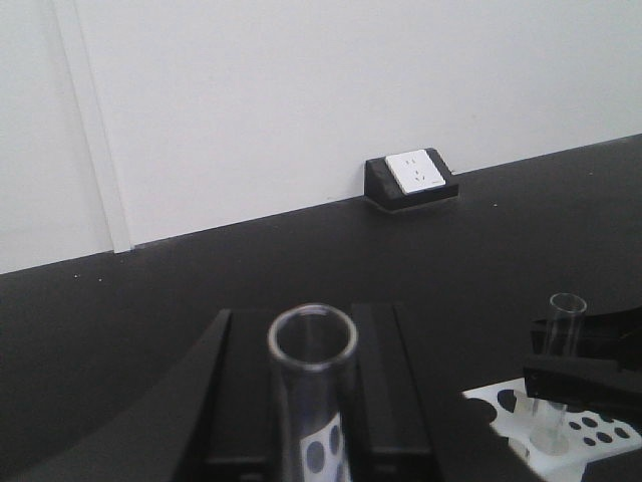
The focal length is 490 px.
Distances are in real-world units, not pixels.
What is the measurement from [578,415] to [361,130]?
606 millimetres

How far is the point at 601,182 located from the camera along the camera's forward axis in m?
0.919

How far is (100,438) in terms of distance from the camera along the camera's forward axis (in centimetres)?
7.2

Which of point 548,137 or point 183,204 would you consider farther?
point 548,137

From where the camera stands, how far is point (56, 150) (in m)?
0.676

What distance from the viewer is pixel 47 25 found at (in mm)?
617

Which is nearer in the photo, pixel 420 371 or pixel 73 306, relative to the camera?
pixel 420 371

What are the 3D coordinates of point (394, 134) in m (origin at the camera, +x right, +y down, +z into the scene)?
(0.151, -0.155, 0.897)

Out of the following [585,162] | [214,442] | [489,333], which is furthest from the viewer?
[585,162]

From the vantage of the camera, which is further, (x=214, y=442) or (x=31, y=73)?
(x=31, y=73)

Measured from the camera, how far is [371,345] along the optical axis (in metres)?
0.102

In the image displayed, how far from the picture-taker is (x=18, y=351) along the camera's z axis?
556 mm

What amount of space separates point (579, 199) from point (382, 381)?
0.892 meters

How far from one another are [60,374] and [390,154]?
0.630 m

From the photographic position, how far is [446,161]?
97.1cm

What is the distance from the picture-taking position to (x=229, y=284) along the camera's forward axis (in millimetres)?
662

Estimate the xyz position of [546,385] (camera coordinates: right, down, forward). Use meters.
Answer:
(0.140, 0.098, 0.297)

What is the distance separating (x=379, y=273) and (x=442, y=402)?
0.596 meters

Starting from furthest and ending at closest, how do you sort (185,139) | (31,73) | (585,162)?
(585,162) → (185,139) → (31,73)

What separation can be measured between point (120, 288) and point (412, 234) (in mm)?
432

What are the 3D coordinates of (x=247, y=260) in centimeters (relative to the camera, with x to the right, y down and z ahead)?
(-9.3, 5.9, 71.9)

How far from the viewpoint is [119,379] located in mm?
512

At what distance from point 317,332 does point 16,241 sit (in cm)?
72.9
